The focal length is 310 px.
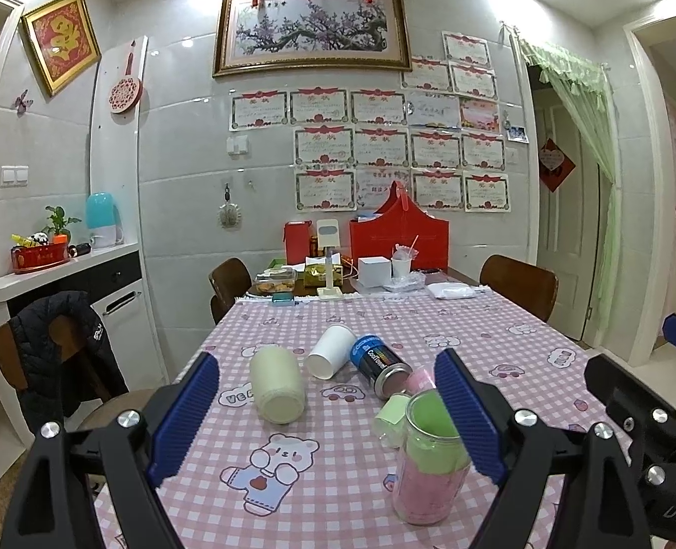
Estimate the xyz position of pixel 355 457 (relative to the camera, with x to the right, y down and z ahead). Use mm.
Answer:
(23, 224, 330)

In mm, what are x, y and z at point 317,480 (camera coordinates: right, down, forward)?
(-21, 233, 292)

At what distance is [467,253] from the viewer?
1476 millimetres

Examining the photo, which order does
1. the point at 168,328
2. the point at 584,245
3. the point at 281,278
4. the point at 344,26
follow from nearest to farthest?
1. the point at 281,278
2. the point at 344,26
3. the point at 168,328
4. the point at 584,245

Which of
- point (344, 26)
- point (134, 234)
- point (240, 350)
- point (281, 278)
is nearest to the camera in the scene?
point (240, 350)

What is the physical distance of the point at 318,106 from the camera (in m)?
1.281

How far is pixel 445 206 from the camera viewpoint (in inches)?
55.78

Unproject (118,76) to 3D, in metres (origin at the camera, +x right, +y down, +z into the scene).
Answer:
(-1.190, -1.087, 1.097)

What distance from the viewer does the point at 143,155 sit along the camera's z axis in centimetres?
126.9

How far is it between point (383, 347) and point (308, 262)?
2.174 feet

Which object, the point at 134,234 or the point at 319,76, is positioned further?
the point at 134,234

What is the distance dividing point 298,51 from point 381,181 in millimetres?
768

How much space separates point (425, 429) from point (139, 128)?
1.735m

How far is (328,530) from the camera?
8.83 inches

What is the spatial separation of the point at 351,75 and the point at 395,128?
0.340 metres

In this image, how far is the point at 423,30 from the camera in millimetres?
1194

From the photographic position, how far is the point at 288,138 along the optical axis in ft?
4.298

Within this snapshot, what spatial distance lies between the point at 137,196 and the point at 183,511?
1.526 meters

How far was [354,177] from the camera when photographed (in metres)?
1.368

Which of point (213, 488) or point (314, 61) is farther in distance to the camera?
point (314, 61)

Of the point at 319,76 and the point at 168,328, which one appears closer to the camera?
the point at 319,76

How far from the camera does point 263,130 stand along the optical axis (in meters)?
1.294

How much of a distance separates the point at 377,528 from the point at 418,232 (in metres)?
1.129
